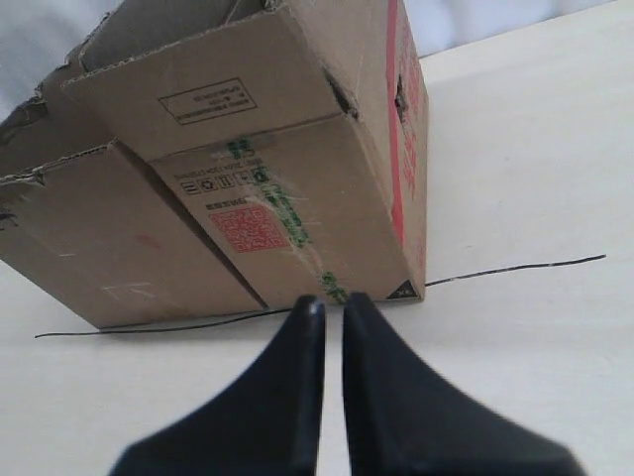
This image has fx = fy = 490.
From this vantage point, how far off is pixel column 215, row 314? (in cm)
Roughly 45.1 cm.
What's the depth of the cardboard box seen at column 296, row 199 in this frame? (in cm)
Roughly 30.9 cm.
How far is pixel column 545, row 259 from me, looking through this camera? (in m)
Roughly 0.356 m.
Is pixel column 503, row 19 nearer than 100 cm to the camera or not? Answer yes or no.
Yes.
